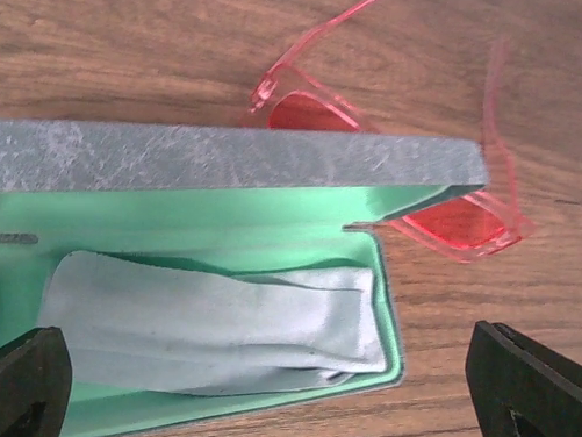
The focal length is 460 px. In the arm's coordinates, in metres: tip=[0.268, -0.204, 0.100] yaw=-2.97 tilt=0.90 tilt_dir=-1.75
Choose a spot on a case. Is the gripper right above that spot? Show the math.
Case: at (195, 222)
Going straight down, the gripper lands at: (181, 362)
Offset right in the picture ~ -0.003 m
Offset up in the picture ~ 0.047 m
Picture right, in the arm's axes = (cos(yaw), sin(yaw)) = (cos(-2.97), sin(-2.97)) = (-0.985, -0.171)
Picture up, in the arm's axes = (-sin(yaw), cos(yaw)) = (0.171, -0.985)
Move = offset right * picture right + offset up * picture up = -0.003 * (-0.985, -0.171) + 0.047 * (0.171, -0.985) = (0.011, -0.046) m
Goal = tip + move = (0.268, -0.204) + (0.011, -0.046) = (0.279, -0.250) m
Length of the move = sqrt(0.011**2 + (-0.046)**2) = 0.047 m
Lined up (within 0.02 m)? 0.047 >= 0.02, so no
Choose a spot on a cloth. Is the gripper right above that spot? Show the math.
Cloth: at (143, 327)
Going straight down, the gripper lands at: (181, 362)
Offset right in the picture ~ -0.015 m
Offset up in the picture ~ 0.012 m
Picture right, in the arm's axes = (cos(yaw), sin(yaw)) = (cos(-2.97), sin(-2.97)) = (-0.985, -0.171)
Picture up, in the arm's axes = (-sin(yaw), cos(yaw)) = (0.171, -0.985)
Move = offset right * picture right + offset up * picture up = -0.015 * (-0.985, -0.171) + 0.012 * (0.171, -0.985) = (0.017, -0.009) m
Goal = tip + move = (0.268, -0.204) + (0.017, -0.009) = (0.285, -0.213) m
Length of the move = sqrt(0.017**2 + (-0.009)**2) = 0.019 m
Lined up (within 0.02 m)? 0.019 < 0.02, so yes
